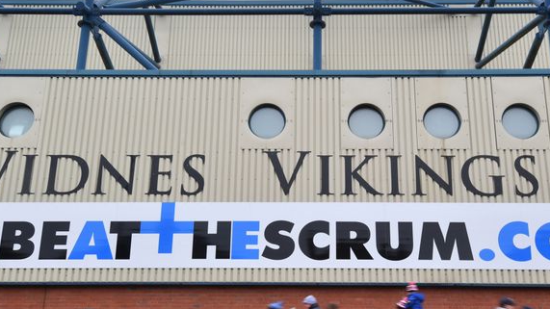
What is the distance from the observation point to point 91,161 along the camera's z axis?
1262cm

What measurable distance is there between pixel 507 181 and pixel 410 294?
411 cm

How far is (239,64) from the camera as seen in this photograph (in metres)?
21.0

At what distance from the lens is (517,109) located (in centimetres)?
1256

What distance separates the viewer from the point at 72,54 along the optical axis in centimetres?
2154

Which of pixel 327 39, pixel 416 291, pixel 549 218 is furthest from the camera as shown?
pixel 327 39

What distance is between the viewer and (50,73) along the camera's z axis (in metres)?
13.4

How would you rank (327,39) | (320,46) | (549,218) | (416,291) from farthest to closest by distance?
(327,39), (320,46), (549,218), (416,291)

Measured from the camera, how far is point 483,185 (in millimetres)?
11889

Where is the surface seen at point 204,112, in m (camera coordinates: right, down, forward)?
(-1.52, -0.92, 12.88)

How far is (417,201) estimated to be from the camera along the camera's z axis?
11.9m

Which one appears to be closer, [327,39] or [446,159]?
[446,159]

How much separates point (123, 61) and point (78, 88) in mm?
8472

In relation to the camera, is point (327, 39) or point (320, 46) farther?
point (327, 39)

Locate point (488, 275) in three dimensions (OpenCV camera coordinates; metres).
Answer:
(4.19, 2.38, 11.21)

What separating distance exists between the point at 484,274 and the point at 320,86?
5.26m

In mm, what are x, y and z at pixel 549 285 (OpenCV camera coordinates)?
(5342, 2551, 11055)

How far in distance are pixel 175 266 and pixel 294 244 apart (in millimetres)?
2389

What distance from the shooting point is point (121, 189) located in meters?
12.4

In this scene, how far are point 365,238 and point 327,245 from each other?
0.79 metres

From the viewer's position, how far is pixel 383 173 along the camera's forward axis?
12.1 m

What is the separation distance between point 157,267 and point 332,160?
4.17 metres

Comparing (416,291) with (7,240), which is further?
(7,240)
